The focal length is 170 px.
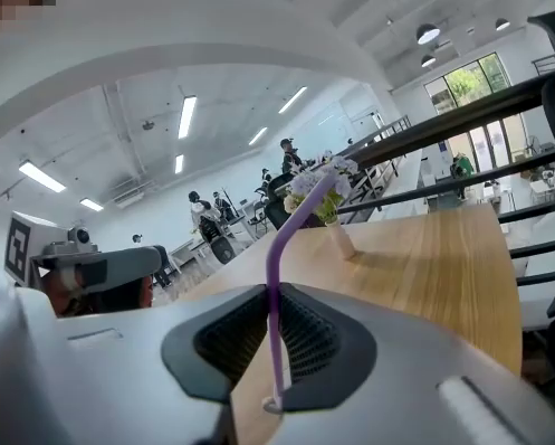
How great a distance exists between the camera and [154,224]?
4917 mm

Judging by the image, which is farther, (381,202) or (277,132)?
(277,132)

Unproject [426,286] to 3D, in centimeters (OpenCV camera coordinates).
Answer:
(30.0, 13.9, 27.1)

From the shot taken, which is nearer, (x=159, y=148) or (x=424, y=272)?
(x=424, y=272)

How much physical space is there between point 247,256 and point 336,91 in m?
5.433

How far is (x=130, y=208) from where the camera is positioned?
4493 millimetres

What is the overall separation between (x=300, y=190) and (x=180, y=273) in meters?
5.711

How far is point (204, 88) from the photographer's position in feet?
9.341

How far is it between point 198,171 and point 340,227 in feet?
20.190

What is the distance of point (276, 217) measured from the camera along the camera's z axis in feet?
4.200

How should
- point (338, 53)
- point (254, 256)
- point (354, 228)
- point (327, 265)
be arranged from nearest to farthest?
1. point (327, 265)
2. point (354, 228)
3. point (254, 256)
4. point (338, 53)

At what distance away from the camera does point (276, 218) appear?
128.8 centimetres

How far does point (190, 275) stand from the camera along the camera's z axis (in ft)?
14.055

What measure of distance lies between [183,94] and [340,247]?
3.916 meters

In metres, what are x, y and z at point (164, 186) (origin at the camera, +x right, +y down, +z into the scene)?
(-3.777, -1.140, 4.934)

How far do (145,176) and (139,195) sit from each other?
65.8 cm

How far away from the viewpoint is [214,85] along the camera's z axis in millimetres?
2906

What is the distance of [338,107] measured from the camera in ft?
13.860

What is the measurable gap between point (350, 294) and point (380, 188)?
267.1 centimetres

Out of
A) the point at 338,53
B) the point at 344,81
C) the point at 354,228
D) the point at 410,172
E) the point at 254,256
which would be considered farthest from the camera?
the point at 344,81

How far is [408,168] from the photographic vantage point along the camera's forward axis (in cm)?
311.5

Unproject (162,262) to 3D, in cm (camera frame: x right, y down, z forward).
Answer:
(-10.7, 3.9, 14.0)

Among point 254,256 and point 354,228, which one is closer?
point 354,228
